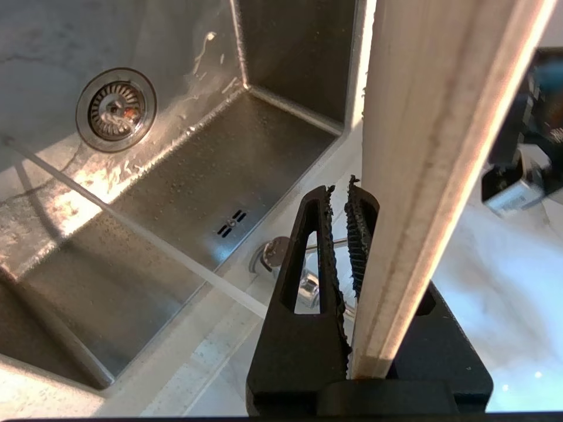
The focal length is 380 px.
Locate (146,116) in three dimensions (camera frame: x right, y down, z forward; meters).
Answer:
(-0.192, -0.135, 0.557)

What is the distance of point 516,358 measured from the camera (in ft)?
1.713

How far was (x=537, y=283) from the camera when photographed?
584 mm

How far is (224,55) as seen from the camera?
0.615 m

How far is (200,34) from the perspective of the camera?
55.5 centimetres

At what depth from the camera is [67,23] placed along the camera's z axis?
410 millimetres

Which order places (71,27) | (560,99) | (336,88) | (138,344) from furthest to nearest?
(336,88), (138,344), (71,27), (560,99)

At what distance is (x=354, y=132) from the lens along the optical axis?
64.8 centimetres

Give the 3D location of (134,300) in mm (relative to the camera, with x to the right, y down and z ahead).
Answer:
(-186, 114, 494)

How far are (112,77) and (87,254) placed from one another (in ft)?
0.766

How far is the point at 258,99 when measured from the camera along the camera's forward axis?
684 mm

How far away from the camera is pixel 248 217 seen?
0.557 meters

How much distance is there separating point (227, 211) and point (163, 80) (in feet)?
0.676

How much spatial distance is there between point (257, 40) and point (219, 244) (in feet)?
1.079

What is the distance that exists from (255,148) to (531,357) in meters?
0.522

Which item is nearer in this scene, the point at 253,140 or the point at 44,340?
the point at 44,340

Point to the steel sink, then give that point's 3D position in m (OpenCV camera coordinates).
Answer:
[182,193], at (-0.146, -0.026, 0.576)

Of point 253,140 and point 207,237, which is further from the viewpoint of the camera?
point 253,140
